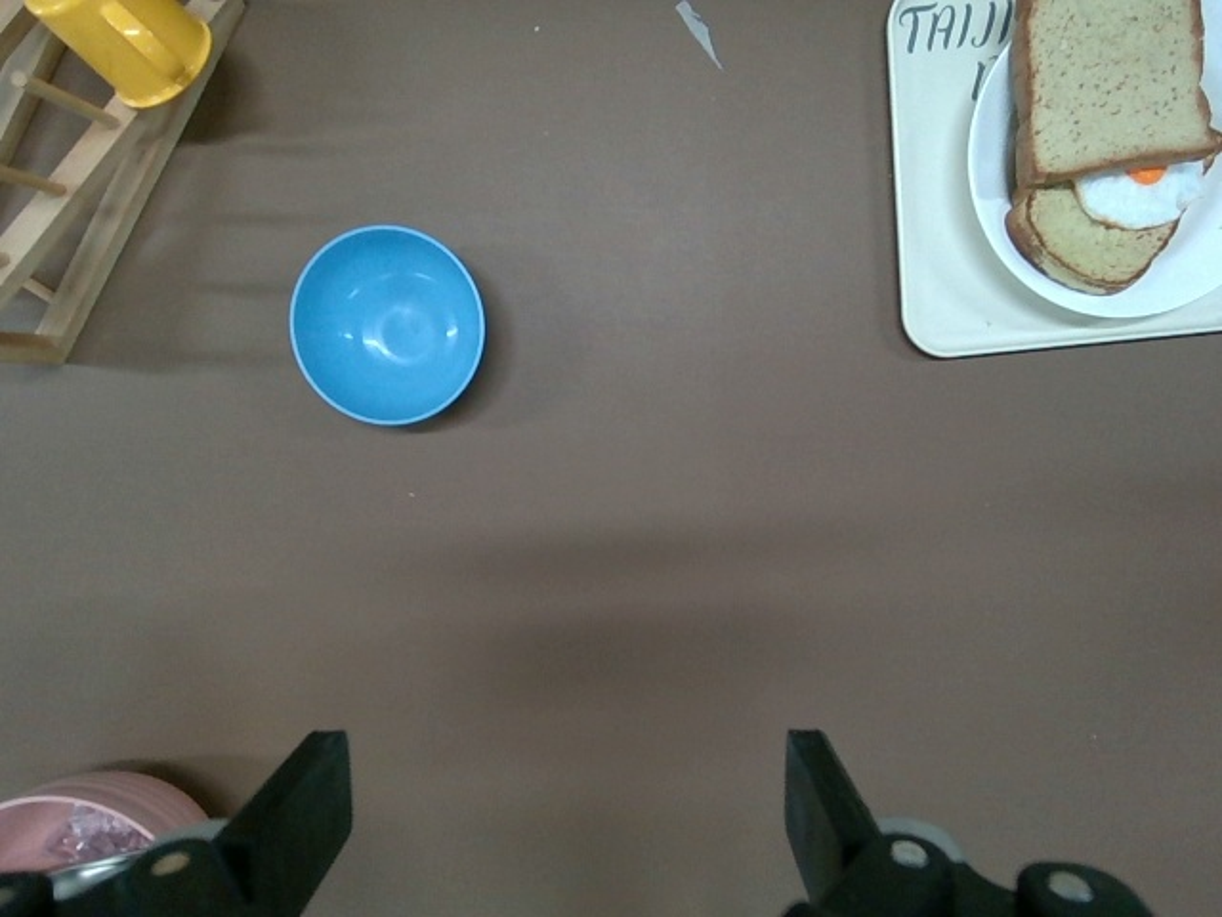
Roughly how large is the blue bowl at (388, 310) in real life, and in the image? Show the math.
True size ≈ 13.7 cm
Edge pixels: (387, 226), (387, 425)
Apparent size = 425 − 226 = 199 px
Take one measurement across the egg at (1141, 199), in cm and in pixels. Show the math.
True size ≈ 3.8 cm
Edge pixels: (1139, 171), (1145, 228)
Apparent size = √((1145 − 1139)² + (228 − 171)²) = 57 px
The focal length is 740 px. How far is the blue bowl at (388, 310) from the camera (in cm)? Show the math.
Depth = focal length × true size ÷ apparent size = 740 × 13.7 ÷ 199 = 50.9 cm
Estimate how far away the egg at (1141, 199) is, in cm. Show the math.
Depth = focal length × true size ÷ apparent size = 740 × 3.8 ÷ 57 = 49.3 cm
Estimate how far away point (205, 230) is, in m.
0.549
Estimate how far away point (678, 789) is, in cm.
59.4
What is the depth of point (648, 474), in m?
0.563
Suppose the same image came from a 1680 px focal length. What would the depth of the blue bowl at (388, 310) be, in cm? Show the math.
Depth = focal length × true size ÷ apparent size = 1680 × 13.7 ÷ 199 = 115.7 cm
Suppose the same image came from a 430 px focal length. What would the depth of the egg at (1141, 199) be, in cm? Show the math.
Depth = focal length × true size ÷ apparent size = 430 × 3.8 ÷ 57 = 28.7 cm
